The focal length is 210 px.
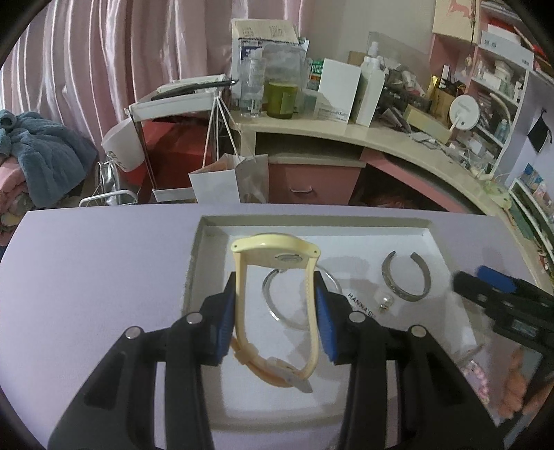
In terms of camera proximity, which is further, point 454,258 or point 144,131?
point 144,131

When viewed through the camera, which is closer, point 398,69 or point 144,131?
point 144,131

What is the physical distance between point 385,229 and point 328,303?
0.649ft

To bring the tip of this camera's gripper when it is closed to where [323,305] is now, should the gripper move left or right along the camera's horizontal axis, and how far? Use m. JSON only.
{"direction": "right", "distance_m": 0.020}

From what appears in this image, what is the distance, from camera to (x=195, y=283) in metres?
0.170

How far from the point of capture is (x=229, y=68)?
63.2 cm

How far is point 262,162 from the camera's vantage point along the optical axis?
516 mm

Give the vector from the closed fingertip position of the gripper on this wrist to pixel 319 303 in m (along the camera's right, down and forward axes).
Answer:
(0.020, 0.000, -0.041)

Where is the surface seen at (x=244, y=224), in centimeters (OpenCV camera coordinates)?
(-3.2, -0.1, 22.0)

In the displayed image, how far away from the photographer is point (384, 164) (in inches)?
22.13

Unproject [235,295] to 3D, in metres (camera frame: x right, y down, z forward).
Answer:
(-0.019, 0.032, 0.093)

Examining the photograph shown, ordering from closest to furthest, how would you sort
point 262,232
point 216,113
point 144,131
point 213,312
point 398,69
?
point 213,312
point 262,232
point 216,113
point 144,131
point 398,69

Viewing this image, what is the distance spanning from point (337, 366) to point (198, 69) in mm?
874

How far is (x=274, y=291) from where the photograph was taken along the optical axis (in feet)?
0.613

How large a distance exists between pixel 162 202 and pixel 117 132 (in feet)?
0.860

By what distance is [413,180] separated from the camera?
1.742 ft

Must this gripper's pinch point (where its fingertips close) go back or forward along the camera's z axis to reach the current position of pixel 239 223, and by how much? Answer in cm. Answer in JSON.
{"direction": "forward", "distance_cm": 8.9}

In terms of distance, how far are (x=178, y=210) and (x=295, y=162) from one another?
403 millimetres

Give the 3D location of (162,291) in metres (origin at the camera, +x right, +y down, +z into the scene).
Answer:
(-0.106, 0.061, 0.173)

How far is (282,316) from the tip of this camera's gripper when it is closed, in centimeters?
5.9

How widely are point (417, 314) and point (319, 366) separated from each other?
0.394 feet

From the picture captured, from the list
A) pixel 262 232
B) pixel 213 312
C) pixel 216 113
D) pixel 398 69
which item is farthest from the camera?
pixel 398 69

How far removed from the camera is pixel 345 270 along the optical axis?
207 millimetres

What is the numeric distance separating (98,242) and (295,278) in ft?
0.793

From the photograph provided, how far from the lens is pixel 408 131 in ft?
2.067

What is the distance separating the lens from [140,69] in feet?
1.649
